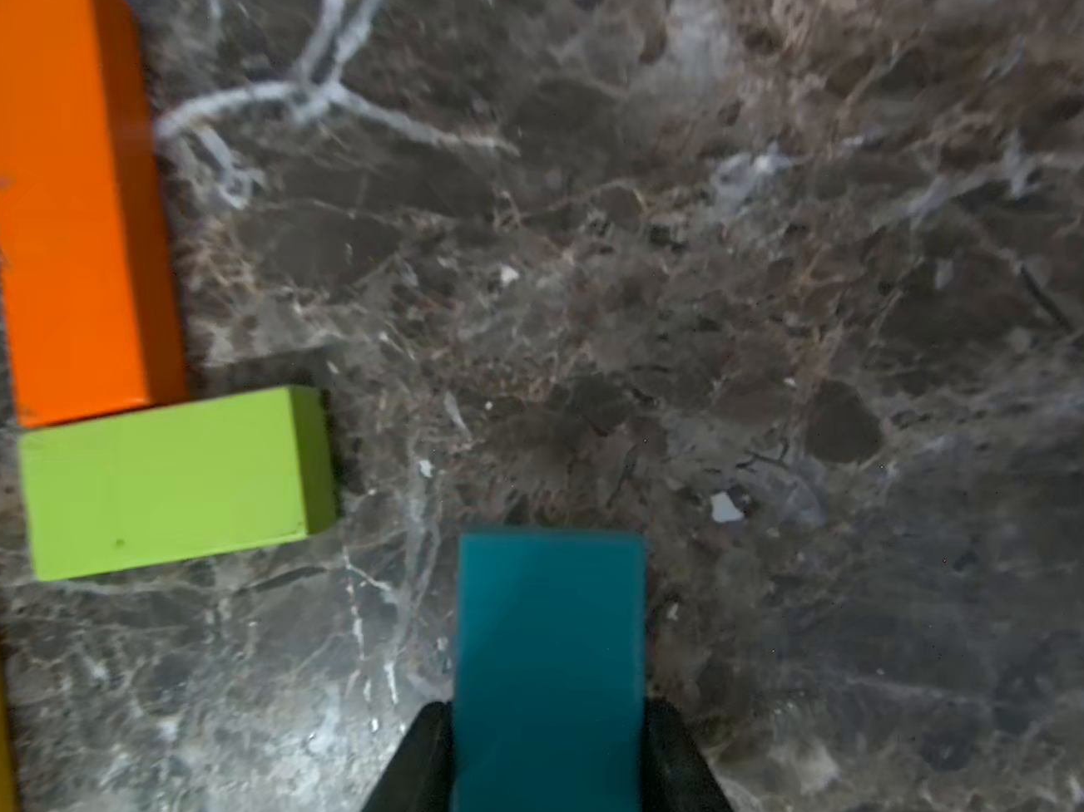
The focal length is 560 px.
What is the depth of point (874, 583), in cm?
12.1
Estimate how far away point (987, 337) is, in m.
0.121
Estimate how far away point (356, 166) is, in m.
0.130
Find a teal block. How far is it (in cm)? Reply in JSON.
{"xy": [550, 625], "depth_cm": 8.6}
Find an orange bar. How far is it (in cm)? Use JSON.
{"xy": [74, 194], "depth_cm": 11.9}
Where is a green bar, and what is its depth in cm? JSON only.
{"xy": [175, 485], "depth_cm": 11.6}
